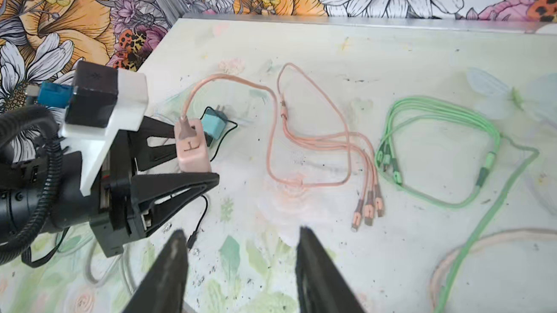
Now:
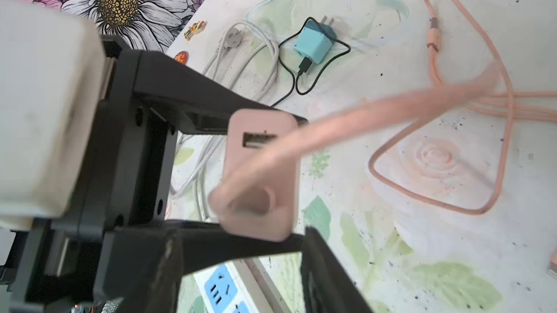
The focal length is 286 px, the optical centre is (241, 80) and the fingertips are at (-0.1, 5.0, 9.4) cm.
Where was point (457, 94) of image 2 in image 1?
[299, 142]
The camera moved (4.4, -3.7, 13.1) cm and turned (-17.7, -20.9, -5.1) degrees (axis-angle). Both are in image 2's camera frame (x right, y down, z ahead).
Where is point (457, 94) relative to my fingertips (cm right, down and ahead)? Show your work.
Match in image 1: (299, 142)
Lens distortion: small
Without the rotation = (299, 142) rotated by (17.7, 20.9, 5.1) degrees = (417, 65)
Disparity in x = 417 − 457 = -40 px
Pixels from centre = 417 − 241 = 176 px
Depth = (focal length × move right − pixels from centre × move ahead) / disparity = (286 × 4.4 − 176 × 13.1) / (-40) = (1258.4 − 2305.6) / (-40) = -1047.2 / (-40) = 26.2 cm
Right of the camera = (x − centre x) × depth / focal length = (457 − 241) × 26.2 / 286 = 19.8 cm
Down from the camera = (y − centre y) × depth / focal length = (94 − 80) × 26.2 / 286 = 1.3 cm
Offset = (right, down, depth) − fingertips = (19.8, 1.3, 26.2) − (-0.1, 5.0, 9.4) = (19.9, -3.7, 16.8) cm
Between the fingers? no
